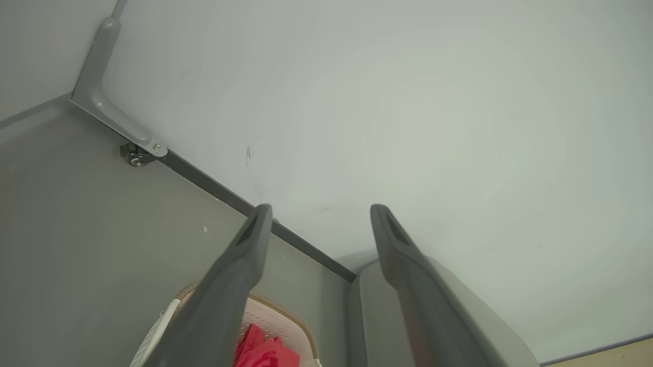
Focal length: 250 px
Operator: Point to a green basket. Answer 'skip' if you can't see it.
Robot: skip
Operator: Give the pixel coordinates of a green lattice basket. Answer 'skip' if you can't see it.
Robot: skip
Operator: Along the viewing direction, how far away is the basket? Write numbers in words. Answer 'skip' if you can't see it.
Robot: forty-six centimetres
